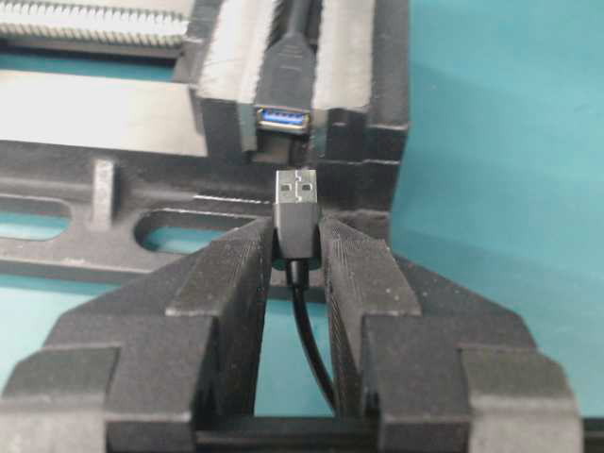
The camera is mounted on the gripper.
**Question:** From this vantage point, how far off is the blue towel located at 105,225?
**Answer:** No blue towel in view, so I can't say.

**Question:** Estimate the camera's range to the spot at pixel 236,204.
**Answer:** 0.225 metres

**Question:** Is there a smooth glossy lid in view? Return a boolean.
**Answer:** False

